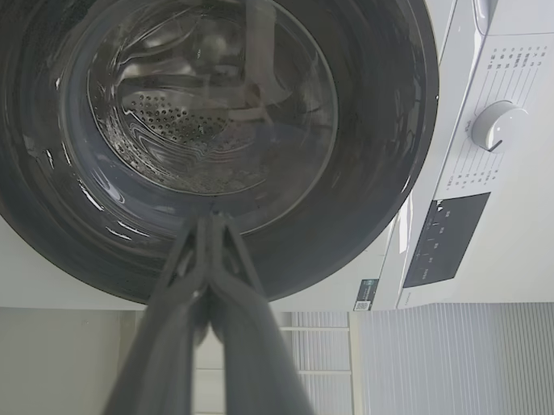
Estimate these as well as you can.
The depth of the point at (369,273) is 587 millimeters.
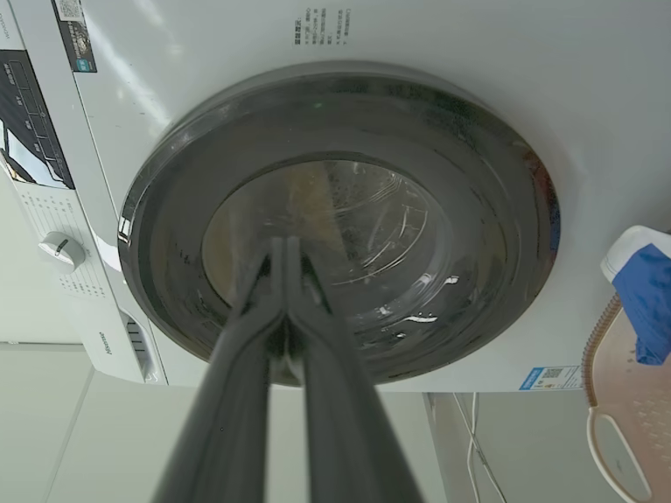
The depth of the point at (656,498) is 504 millimeters.
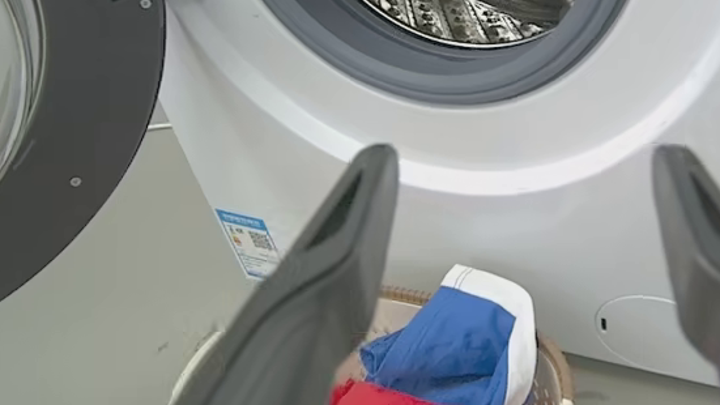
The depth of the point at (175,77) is 663 millimeters.
